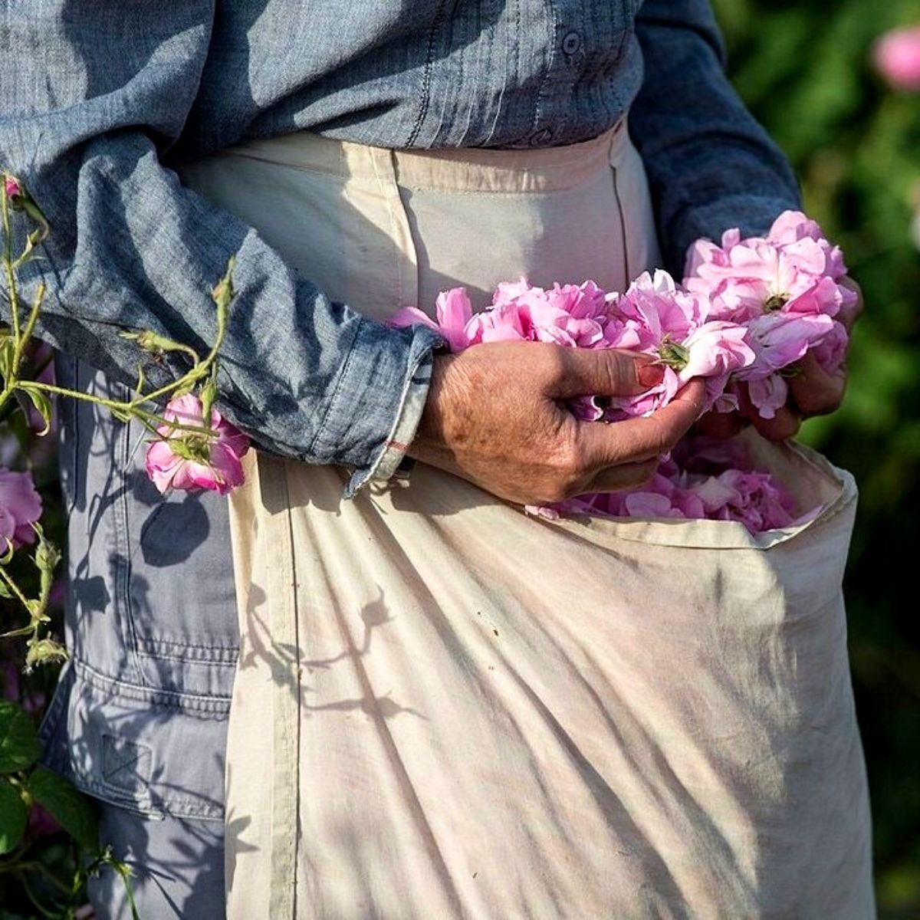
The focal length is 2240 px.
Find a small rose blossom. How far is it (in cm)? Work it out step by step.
Pixel: (676, 342)
Edges: (629, 289), (722, 394)
Size in pixels = √((722 − 629)² + (394 − 289)²) = 140 px
Physical size ≈ 8.4 cm
Distance from the camera = focal length × physical size / size in pixels = 2240 × 8.4 / 140 = 134.4 cm
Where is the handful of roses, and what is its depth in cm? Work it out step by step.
Pixel: (686, 340)
Edges: (392, 321), (845, 346)
Size in pixels = √((845 − 392)² + (346 − 321)²) = 454 px
Physical size ≈ 28.3 cm
Distance from the camera = focal length × physical size / size in pixels = 2240 × 28.3 / 454 = 139.6 cm
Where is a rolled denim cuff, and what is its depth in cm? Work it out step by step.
Pixel: (378, 401)
Edges: (345, 495), (404, 330)
Size in pixels = √((404 − 345)² + (495 − 330)²) = 175 px
Physical size ≈ 10.0 cm
Distance from the camera = focal length × physical size / size in pixels = 2240 × 10.0 / 175 = 128.0 cm
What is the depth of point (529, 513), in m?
1.342
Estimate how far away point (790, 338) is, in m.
1.399
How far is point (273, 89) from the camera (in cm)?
131.3
